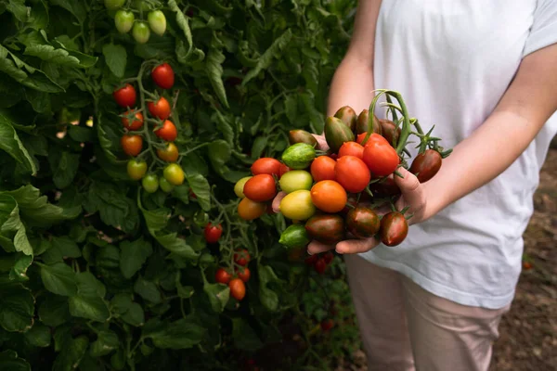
[INFO] estimated width of the elongated plum tomato near [329, 196] (centimetres): 3.7
[INFO] width across the dark brown tomato near [326, 228] (centimetres): 3.4
[INFO] the red tomato near [381, 158] aperture needed (centimetres): 4.5
[INFO] Distance (the dark brown tomato near [326, 228], the red tomato near [381, 158]) (centimetres): 10.7
